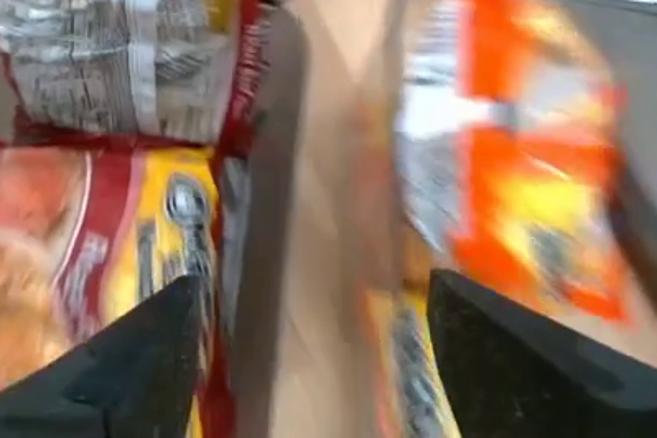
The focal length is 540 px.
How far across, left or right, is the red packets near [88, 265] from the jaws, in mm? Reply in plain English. Seen from the wrist camera, the red packets near [88, 265] is offset from the fingertips by 73 millimetres left.
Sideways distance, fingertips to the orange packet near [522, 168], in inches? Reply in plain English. The left/right displacement of the orange packet near [522, 168] relative to the tool tip is 3.0 inches right.
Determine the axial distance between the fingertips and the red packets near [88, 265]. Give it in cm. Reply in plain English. Measured along the approach axis, the fingertips are short of the red packets near [88, 265] by 8.0 centimetres.
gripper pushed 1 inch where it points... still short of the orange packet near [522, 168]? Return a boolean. true
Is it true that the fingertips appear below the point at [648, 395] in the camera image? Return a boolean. False.
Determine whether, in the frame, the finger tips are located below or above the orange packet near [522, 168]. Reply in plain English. The finger tips appear below the orange packet near [522, 168] in the frame.
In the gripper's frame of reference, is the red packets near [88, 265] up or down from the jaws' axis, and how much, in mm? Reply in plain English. The gripper's vertical error to the red packets near [88, 265], expressed in its own frame, is 30 millimetres down.
